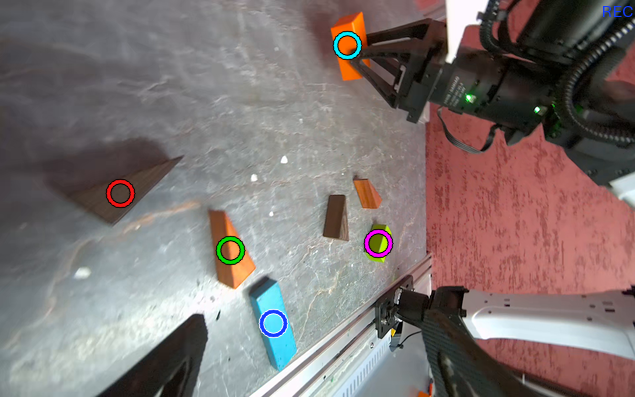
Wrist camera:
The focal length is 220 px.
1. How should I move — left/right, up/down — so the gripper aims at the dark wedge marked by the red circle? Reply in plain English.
Approximately 11.8 centimetres left and 2.9 centimetres up.
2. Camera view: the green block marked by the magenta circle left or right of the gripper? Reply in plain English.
The green block marked by the magenta circle? right.
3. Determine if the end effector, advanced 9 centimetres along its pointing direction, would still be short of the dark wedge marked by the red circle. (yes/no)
No.
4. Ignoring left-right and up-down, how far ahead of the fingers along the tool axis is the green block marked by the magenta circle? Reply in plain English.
27.0 centimetres in the pointing direction.
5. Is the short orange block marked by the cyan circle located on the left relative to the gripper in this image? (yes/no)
No.
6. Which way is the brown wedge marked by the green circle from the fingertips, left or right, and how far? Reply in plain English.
For the brown wedge marked by the green circle: 7.1 centimetres left.
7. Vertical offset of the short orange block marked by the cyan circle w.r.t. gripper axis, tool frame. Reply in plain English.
Move 11.9 centimetres up.
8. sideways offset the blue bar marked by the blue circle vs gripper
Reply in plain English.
Maybe 4.5 centimetres left.
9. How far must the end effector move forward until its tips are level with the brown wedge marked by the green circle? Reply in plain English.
Roughly 8.6 centimetres ahead of the tips.
